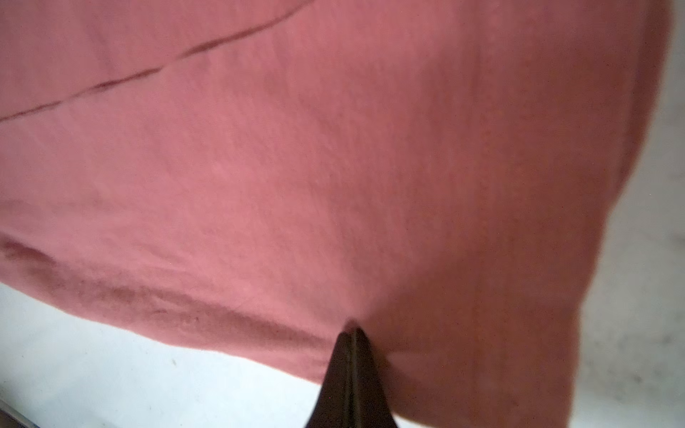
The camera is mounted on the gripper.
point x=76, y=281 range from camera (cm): 15.0
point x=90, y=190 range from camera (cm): 11.6
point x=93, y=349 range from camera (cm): 18.4
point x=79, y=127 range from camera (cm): 10.7
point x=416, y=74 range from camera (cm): 6.2
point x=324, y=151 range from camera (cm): 7.5
